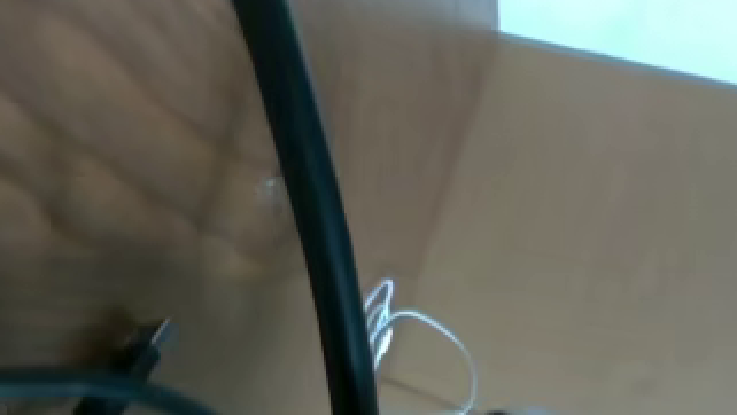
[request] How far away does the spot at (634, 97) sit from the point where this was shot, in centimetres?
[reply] approximately 83.6 cm
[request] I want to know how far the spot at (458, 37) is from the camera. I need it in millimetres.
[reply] approximately 631 mm
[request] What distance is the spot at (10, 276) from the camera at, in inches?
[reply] approximately 6.9 in
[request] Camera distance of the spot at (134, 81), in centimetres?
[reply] approximately 20.1 cm
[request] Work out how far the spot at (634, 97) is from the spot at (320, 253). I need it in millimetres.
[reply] approximately 825 mm
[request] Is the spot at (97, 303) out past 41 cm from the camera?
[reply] no
